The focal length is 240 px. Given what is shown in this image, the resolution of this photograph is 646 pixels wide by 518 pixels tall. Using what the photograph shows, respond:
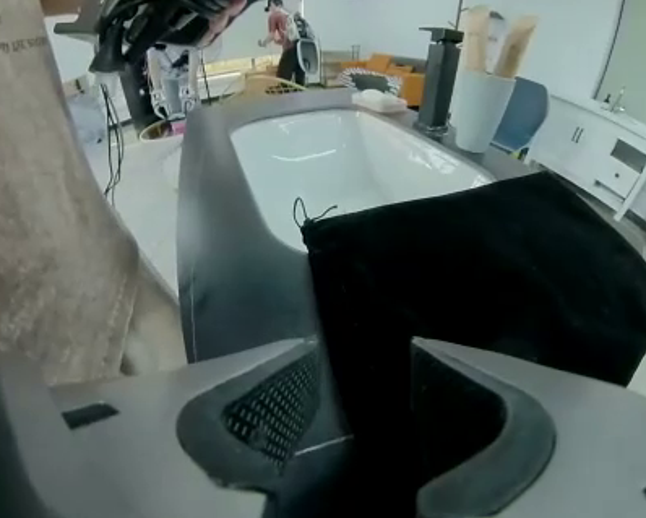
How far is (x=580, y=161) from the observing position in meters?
1.180

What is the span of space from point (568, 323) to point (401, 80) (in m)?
3.496

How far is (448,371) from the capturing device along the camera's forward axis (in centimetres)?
8.1

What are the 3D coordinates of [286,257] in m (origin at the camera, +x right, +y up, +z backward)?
(-0.030, 0.001, -0.202)

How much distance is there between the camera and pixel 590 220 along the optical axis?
18.3 centimetres

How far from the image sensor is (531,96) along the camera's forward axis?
3.468 feet

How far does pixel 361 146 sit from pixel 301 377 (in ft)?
1.624

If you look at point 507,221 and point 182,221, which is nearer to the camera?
point 507,221

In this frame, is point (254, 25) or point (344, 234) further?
point (254, 25)

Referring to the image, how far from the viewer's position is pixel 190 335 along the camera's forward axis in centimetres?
16.3

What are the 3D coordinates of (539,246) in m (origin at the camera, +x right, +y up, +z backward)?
(0.199, 0.006, -0.174)

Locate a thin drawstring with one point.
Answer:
[302,216]

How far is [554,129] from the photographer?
125.6 cm

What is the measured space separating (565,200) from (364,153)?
0.386 meters

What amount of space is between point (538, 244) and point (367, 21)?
16.206 feet

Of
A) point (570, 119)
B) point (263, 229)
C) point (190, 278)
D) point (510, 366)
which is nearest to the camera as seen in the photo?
point (510, 366)

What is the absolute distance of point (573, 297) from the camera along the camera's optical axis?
5.36 inches

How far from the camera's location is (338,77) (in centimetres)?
356.5
